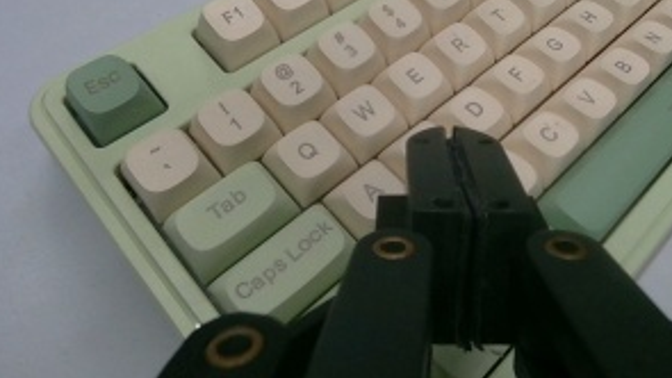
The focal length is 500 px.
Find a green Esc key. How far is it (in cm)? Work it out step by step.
Position in the image: (112, 101)
Edge pixels: (91, 62), (131, 129)
Span in pixels = √((131 − 91)² + (129 − 62)²) = 78 px
Actual span ≈ 1.9 cm
Depth = focal length × actual span / span in pixels = 500 × 1.9 / 78 = 12.2 cm
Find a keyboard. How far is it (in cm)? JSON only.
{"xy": [525, 10], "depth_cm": 16.1}
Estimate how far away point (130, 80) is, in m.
0.12
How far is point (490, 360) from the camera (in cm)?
9.2
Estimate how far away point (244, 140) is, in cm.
12.1
